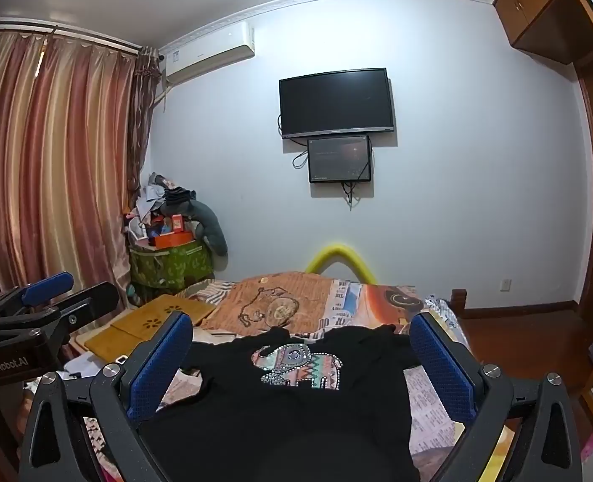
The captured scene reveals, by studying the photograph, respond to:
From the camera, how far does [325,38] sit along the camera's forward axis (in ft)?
4.70

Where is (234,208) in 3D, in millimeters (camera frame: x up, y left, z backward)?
(246, 470, -1910)

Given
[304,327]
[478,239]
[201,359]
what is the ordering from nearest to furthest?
[201,359], [304,327], [478,239]

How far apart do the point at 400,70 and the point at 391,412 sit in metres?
1.81

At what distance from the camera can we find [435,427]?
0.29 m

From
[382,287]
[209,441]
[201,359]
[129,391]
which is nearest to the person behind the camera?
[129,391]

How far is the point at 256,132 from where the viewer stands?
5.700 ft

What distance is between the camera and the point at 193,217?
1795mm

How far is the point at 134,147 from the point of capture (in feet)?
6.02

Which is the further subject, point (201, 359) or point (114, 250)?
point (114, 250)

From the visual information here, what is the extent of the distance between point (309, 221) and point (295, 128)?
24.83 inches

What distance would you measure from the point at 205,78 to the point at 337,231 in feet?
5.44

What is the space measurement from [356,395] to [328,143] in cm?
144.5

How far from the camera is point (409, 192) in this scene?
1.51 m

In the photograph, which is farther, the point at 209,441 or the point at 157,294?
the point at 157,294

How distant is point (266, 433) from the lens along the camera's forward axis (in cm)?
32.2

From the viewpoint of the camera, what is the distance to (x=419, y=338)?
0.10 meters

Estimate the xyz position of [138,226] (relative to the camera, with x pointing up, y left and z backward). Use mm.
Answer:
(123, 1267, -1818)

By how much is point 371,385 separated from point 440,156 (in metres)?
1.48

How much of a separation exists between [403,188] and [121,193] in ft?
7.01

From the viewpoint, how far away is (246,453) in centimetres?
28.1

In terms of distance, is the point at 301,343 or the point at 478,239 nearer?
the point at 301,343

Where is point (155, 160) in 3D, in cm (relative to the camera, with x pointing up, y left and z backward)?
(75.0, 129.9, -207.0)
